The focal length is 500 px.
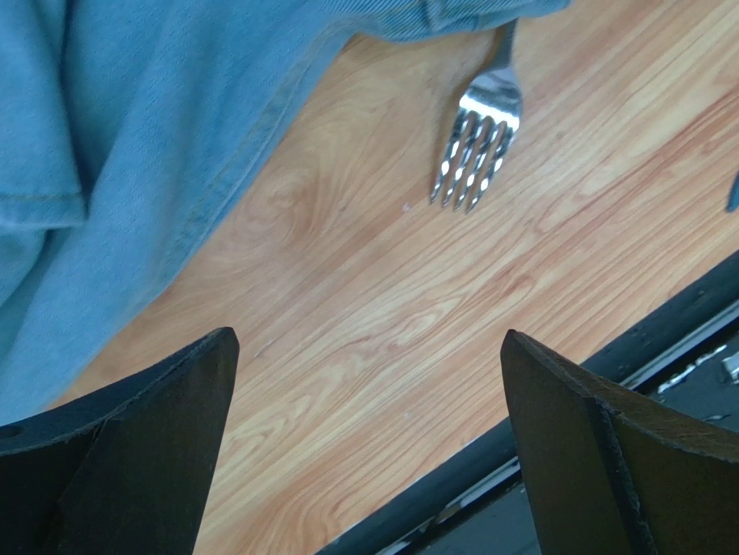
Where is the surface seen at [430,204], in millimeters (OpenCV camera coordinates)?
(29, -34, 238)

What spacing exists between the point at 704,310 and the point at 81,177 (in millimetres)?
311

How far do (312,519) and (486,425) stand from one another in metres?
0.117

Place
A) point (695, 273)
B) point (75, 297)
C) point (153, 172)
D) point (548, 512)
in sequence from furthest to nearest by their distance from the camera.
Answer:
point (695, 273)
point (75, 297)
point (153, 172)
point (548, 512)

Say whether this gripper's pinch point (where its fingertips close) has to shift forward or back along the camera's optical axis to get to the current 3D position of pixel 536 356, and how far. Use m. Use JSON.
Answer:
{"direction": "back", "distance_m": 0.030}

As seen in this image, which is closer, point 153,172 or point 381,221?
point 153,172

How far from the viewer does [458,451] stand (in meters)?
0.280

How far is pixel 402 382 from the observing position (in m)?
0.267

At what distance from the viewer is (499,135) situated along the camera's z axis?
8.54 inches

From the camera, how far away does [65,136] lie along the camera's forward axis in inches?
7.52

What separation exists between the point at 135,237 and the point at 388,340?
12.9cm

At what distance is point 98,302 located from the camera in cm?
21.9

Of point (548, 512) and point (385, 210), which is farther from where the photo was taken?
point (385, 210)

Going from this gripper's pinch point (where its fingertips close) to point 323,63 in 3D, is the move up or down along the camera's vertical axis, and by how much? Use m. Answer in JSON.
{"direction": "up", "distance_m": 0.102}

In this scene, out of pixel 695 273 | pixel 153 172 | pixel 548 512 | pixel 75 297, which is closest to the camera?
pixel 548 512

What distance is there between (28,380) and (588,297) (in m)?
0.274

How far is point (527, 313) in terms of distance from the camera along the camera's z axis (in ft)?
0.838

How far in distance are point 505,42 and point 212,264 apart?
0.168 m

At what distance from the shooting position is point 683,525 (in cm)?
6.2

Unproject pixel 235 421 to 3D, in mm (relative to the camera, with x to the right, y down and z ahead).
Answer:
(-74, 79, 273)

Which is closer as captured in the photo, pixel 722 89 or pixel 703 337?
pixel 722 89

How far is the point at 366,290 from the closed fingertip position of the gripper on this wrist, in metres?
0.103

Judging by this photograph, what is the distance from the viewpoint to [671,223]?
0.242 metres

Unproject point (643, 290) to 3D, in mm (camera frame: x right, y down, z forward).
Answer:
(139, 6, 252)

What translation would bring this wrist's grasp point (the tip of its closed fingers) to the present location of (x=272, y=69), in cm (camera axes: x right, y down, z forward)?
(-3.6, -9.9, 4.0)

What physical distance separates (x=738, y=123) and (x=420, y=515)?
10.56 inches

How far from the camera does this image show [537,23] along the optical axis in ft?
0.704
